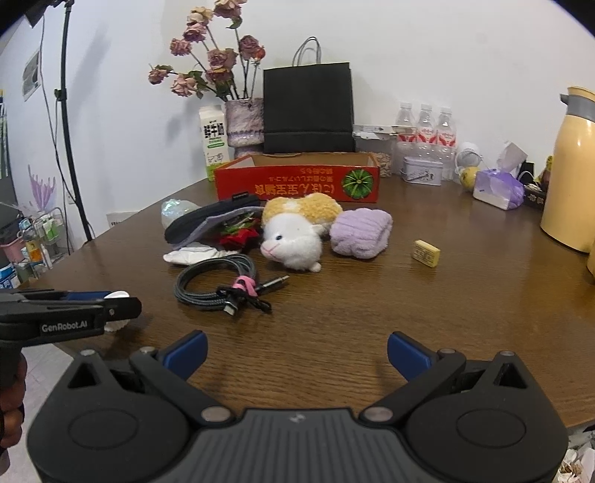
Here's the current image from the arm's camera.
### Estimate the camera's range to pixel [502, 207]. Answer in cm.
Somewhere near 49.9 centimeters.

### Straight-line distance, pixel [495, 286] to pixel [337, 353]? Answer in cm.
About 20.8 centimeters apart.

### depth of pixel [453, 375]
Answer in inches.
Maybe 2.8 inches.

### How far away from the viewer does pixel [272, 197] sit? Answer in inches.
About 21.3 inches.

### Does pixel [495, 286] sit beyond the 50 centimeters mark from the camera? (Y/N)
N

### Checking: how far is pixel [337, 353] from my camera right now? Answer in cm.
The depth is 20.1 centimeters.

